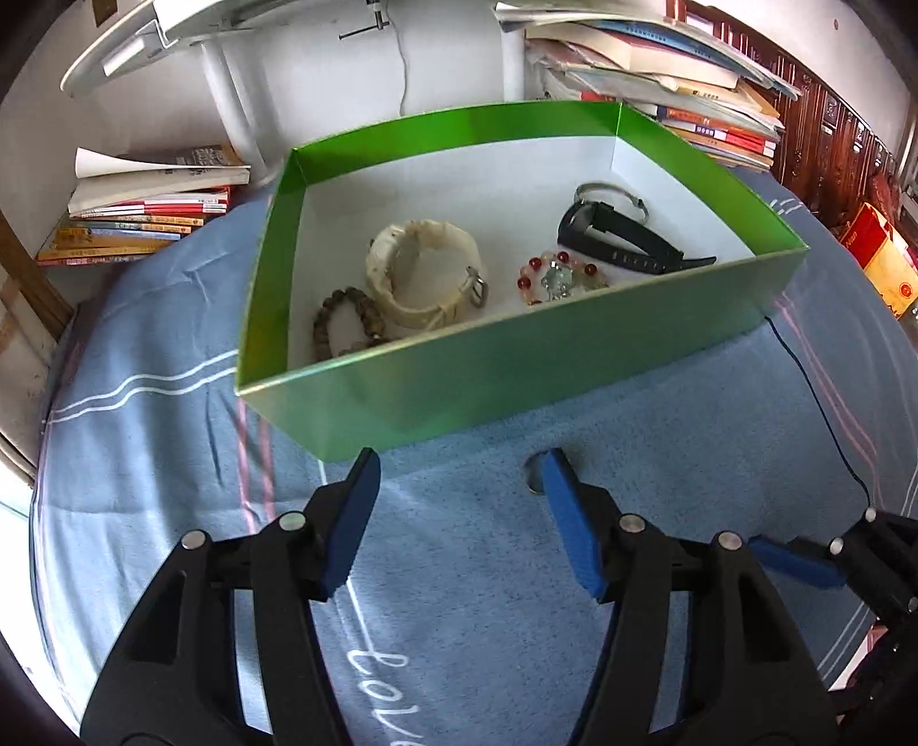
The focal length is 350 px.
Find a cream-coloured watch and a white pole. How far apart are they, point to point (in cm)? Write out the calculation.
Cream-coloured watch: at (393, 255), depth ≈ 17.2 cm
White pole: at (237, 125), depth ≈ 27.3 cm
Gap across the image ≈ 30.9 cm
Depth gap = 27.3 - 17.2 = 10.1 cm
Total distance = sqrt(gap across the image^2 + depth gap^2) = sqrt(30.9^2 + 10.1^2) = 32.5 cm
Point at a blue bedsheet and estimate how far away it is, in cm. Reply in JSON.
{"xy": [460, 630], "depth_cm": 11.0}
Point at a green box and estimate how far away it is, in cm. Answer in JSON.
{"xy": [431, 384], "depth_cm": 11.4}
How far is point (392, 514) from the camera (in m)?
0.14
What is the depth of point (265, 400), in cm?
9.7
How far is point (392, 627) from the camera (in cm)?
11.2
